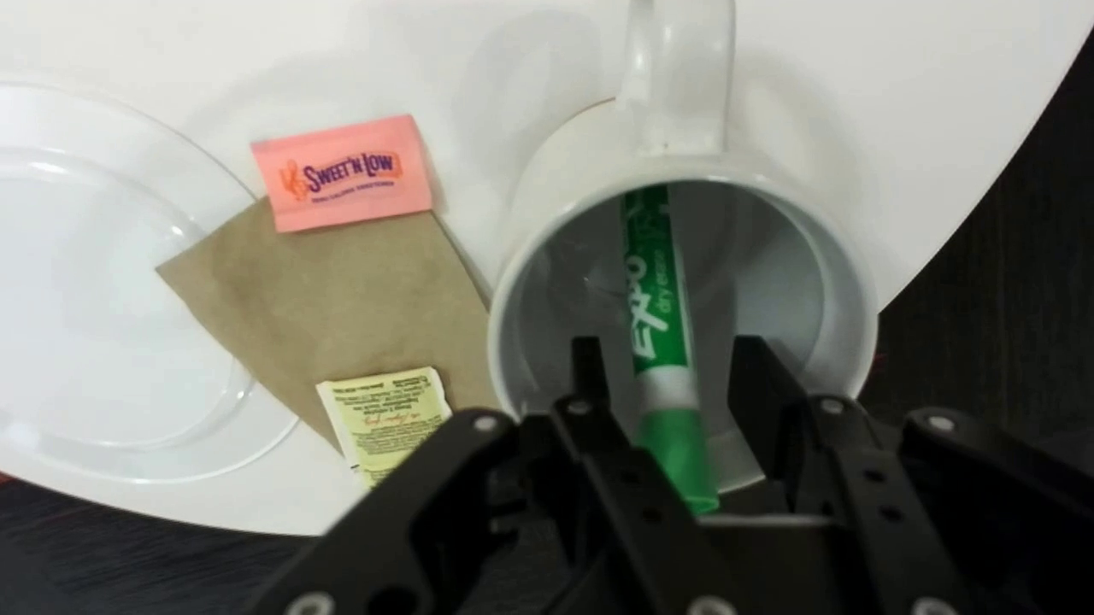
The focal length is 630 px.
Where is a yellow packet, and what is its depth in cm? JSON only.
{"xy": [389, 408], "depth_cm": 28.2}
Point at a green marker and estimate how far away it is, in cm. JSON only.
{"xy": [670, 428], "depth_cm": 15.7}
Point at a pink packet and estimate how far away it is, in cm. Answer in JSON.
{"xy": [344, 173], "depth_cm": 23.3}
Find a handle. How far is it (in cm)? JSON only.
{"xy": [678, 73], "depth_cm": 12.8}
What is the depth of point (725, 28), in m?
0.124
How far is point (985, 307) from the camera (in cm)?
109.3
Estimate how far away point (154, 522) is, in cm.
130.5
